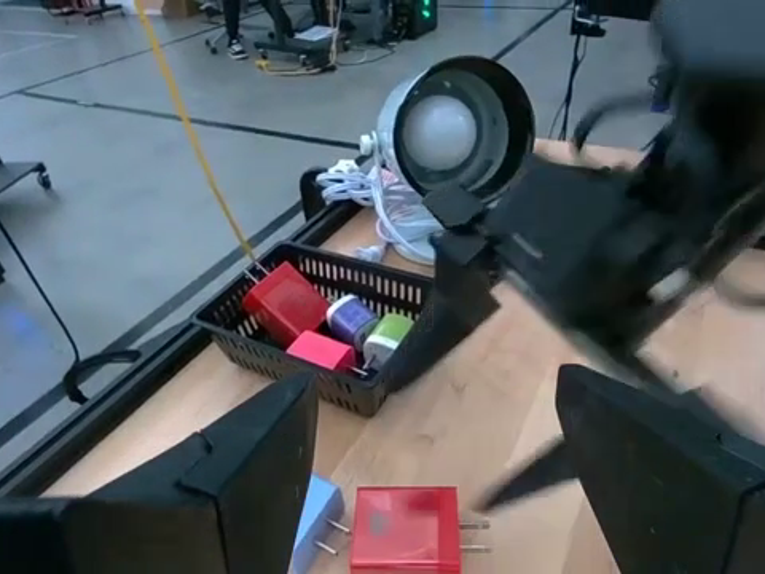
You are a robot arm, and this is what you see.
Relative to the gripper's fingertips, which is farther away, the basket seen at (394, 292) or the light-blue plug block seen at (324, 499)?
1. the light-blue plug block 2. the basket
2
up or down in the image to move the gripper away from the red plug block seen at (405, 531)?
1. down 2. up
2
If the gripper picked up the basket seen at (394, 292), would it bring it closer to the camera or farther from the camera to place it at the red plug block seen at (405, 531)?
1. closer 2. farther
1
